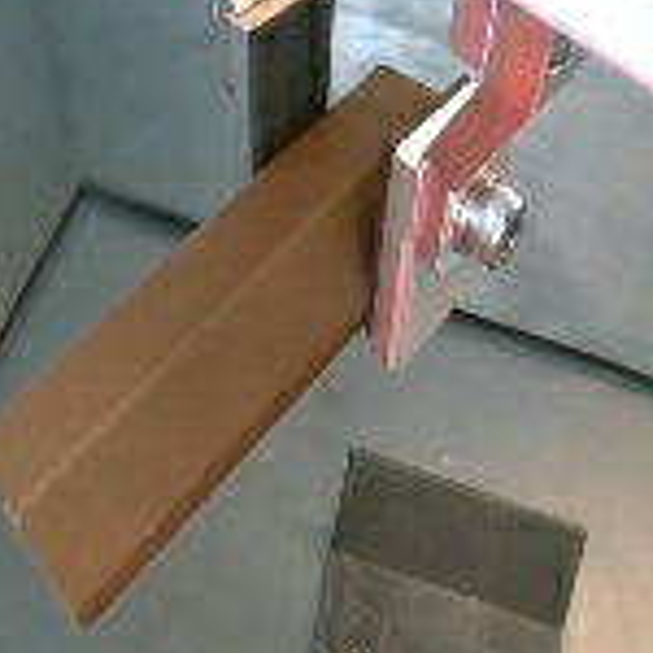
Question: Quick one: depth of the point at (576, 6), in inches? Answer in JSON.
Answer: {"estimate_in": 2.9}

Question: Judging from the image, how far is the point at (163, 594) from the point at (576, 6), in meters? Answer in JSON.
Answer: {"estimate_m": 0.295}

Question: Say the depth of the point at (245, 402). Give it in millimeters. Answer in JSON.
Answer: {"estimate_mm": 126}

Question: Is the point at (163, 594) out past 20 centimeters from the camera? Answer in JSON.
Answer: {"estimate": true}

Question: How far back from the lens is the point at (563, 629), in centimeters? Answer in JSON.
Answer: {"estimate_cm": 34.4}

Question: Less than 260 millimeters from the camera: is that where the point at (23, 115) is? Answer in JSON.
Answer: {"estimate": false}

